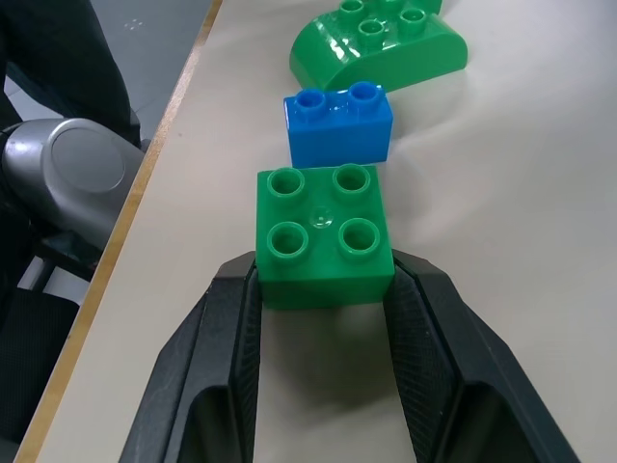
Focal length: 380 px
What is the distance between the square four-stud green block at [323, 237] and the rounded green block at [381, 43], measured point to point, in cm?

~8 centimeters

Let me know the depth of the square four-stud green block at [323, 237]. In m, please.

~0.09 meters

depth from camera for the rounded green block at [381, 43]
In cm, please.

~13 centimeters

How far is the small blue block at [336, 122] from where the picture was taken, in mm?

~112 millimeters

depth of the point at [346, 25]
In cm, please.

~14 centimeters

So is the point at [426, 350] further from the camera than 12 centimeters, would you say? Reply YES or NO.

NO

